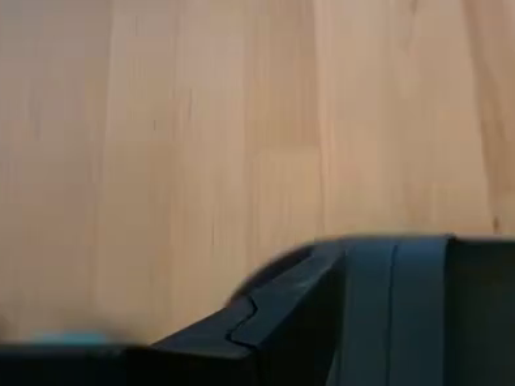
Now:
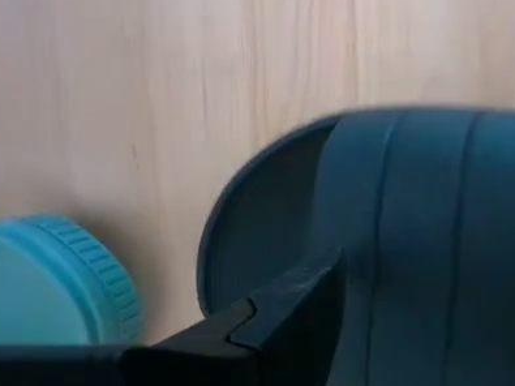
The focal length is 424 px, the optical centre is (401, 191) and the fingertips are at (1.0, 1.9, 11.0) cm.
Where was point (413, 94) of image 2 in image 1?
[362, 226]
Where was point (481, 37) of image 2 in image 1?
[405, 190]
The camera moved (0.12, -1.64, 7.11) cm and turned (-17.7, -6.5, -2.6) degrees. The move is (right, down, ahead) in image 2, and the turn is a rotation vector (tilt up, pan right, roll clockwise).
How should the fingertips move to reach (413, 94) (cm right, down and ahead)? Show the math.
Match in image 1: (362, 226)
Lens distortion: small
Without the rotation = (362, 226) rotated by (17.7, 6.5, 2.6) degrees = (412, 93)
Parallax in x = 412 − 413 = -1 px, too small to triangulate
Depth ≈ 14.8 cm
Right of the camera = (x − centre x) × depth ÷ focal length = (413 − 401) × 14.8 ÷ 424 = 0.4 cm
Down from the camera = (y − centre y) × depth ÷ focal length = (94 − 191) × 14.8 ÷ 424 = -3.4 cm
Offset = (right, down, depth) − fingertips = (0.4, -3.4, 14.8) − (1.0, 1.9, 11.0) = (-0.6, -5.3, 3.8) cm
Is that point where the fingertips would close? no
